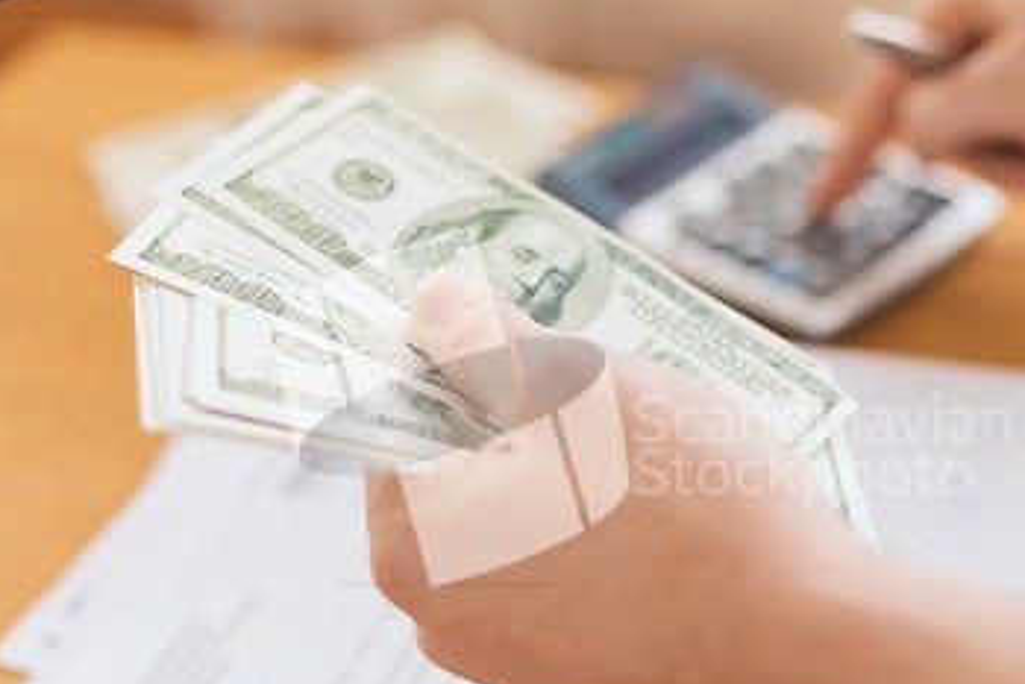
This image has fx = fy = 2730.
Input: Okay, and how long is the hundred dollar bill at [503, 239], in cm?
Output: 15.0 centimeters
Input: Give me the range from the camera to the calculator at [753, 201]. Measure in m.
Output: 0.809 meters
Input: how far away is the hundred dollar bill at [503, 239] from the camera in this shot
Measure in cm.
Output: 62.4 centimeters
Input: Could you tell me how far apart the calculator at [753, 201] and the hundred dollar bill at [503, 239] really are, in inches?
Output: 7.8 inches
